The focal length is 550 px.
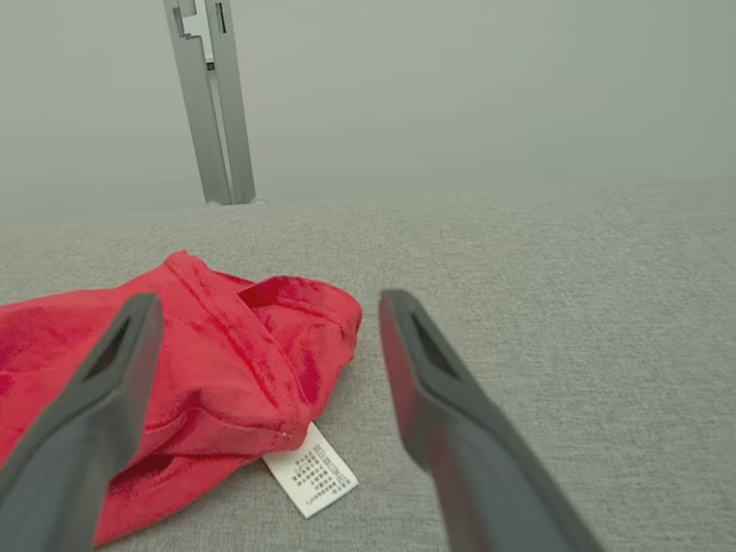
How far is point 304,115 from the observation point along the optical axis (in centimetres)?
70.8

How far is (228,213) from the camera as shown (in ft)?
1.425

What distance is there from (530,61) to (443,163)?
154 millimetres

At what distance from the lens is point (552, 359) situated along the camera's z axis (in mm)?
282

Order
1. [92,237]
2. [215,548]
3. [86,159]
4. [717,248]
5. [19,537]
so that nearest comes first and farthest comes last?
1. [19,537]
2. [215,548]
3. [717,248]
4. [92,237]
5. [86,159]

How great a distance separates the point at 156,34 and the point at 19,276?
41.9cm

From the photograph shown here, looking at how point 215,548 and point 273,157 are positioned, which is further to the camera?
point 273,157

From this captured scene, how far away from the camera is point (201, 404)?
20.6 centimetres

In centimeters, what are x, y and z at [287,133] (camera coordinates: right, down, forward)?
(-10.6, -19.0, 71.9)

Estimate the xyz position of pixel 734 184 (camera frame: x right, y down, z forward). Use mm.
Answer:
(271, -69, 468)

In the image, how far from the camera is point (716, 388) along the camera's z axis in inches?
10.62

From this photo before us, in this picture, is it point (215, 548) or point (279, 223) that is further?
point (279, 223)

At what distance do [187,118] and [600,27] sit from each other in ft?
1.660

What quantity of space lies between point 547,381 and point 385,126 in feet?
1.692

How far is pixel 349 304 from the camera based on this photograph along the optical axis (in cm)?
26.3

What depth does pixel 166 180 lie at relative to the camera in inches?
29.20

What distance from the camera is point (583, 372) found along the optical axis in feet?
0.902

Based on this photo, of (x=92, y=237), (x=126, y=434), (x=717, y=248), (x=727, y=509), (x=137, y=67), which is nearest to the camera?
(x=126, y=434)

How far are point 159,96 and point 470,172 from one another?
16.70 inches

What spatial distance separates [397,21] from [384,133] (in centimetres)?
13.5

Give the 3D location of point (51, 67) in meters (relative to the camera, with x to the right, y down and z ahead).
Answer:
(-0.412, -0.276, 0.645)

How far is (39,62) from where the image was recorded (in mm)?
641

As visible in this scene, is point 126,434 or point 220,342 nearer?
point 126,434
